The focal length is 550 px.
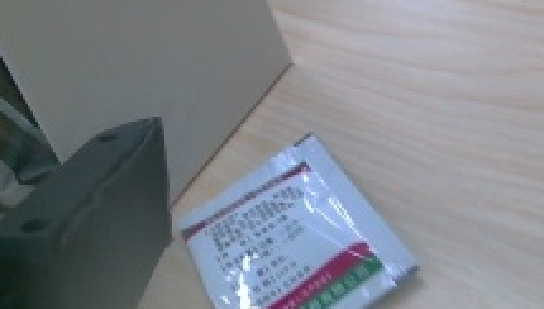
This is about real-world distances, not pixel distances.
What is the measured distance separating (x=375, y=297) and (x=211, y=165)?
104 mm

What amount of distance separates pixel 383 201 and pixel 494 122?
5.7 cm

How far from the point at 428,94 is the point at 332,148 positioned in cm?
4.9

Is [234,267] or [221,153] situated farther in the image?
[221,153]

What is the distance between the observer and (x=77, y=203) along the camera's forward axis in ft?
0.244

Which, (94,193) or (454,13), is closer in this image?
(94,193)

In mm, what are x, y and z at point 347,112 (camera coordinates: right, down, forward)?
(35, -19, 249)

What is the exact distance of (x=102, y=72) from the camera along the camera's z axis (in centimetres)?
20.1

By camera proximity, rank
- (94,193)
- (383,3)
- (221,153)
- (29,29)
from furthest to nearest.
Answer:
(383,3)
(221,153)
(29,29)
(94,193)

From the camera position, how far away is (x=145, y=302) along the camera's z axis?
0.752 feet

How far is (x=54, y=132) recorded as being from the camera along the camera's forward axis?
196 millimetres

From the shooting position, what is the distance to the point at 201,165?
0.257 metres

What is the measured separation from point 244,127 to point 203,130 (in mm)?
24

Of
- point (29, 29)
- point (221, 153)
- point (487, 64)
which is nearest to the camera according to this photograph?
point (29, 29)

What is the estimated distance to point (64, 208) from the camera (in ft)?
0.242

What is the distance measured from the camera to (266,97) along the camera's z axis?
0.273 m

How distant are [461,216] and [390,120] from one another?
56 millimetres

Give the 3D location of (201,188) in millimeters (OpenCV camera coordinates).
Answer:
(-31, 15, 253)

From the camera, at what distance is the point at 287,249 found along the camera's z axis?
0.212 metres

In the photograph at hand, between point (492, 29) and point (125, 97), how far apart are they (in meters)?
0.167

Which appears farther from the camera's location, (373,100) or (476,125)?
(373,100)

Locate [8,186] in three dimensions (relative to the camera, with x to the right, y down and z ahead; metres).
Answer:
(-0.091, 0.011, 0.204)

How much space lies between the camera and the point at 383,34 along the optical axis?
270mm
